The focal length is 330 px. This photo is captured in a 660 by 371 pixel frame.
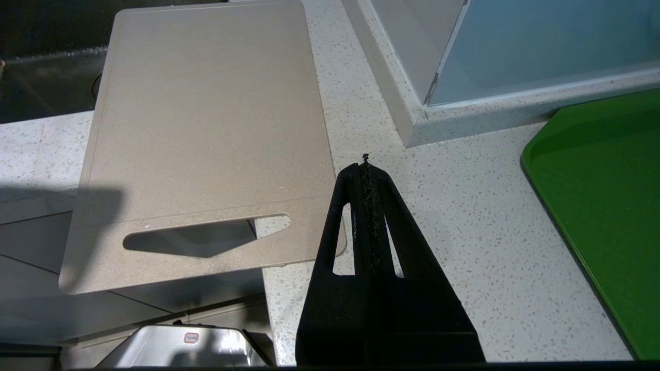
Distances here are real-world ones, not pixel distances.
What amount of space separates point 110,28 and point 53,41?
118mm

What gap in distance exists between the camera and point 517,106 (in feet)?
1.104

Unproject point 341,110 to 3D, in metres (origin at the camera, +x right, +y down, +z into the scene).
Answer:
(0.012, -0.088, 0.372)

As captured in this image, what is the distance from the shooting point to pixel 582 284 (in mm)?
288

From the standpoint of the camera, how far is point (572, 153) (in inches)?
13.89

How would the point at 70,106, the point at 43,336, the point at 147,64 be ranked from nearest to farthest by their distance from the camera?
the point at 147,64 → the point at 70,106 → the point at 43,336

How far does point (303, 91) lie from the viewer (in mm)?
383

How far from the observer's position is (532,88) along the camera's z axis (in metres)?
0.338

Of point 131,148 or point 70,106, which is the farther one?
point 70,106

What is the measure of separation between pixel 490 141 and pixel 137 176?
368 millimetres

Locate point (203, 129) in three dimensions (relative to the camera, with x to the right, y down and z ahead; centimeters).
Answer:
(-13.6, -6.4, 35.6)

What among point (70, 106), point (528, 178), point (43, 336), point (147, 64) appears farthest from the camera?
point (43, 336)

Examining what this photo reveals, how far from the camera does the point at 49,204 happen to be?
0.330 metres

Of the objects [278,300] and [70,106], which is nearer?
[278,300]

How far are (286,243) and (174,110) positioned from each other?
20.5 cm

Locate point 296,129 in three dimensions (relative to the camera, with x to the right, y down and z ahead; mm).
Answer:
(-37, -63, 356)

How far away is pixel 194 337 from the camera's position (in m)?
0.813

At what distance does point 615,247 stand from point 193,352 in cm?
84.9

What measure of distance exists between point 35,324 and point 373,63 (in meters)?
0.897

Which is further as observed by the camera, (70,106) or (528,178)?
(70,106)

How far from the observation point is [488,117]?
1.121 ft

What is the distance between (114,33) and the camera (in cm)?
42.6

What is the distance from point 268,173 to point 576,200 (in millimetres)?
308
